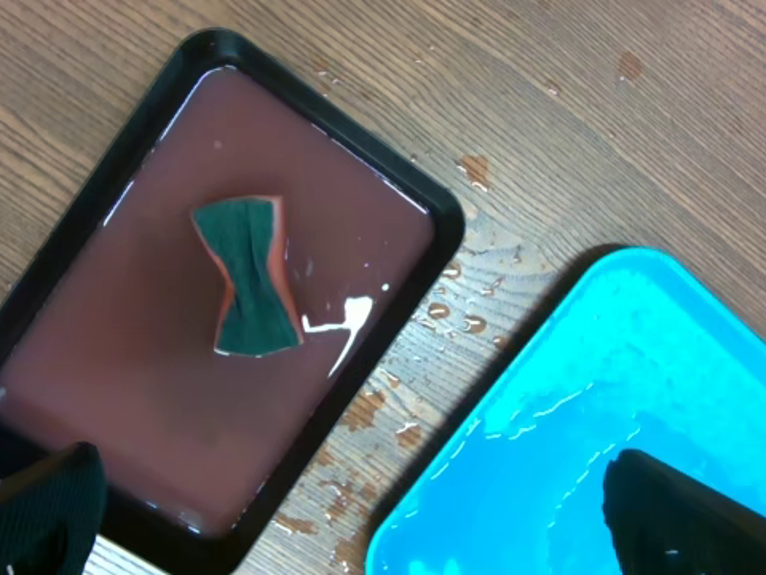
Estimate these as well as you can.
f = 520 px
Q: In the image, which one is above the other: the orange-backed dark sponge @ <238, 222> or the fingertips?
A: The orange-backed dark sponge @ <238, 222> appears above the fingertips in the image.
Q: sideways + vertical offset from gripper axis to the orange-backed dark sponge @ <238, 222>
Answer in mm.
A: Go 65 mm left and 22 mm down.
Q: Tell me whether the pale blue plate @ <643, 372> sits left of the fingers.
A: Nope
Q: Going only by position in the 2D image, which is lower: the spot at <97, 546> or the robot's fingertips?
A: The spot at <97, 546> is lower in the 2D image.
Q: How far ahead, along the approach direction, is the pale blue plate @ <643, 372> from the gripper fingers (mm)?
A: 233 mm in the pointing direction.
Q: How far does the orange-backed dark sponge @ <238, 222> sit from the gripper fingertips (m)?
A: 0.218 m from the fingertips.
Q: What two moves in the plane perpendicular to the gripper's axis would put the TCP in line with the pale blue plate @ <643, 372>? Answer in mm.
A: Go 205 mm right and 143 mm down.
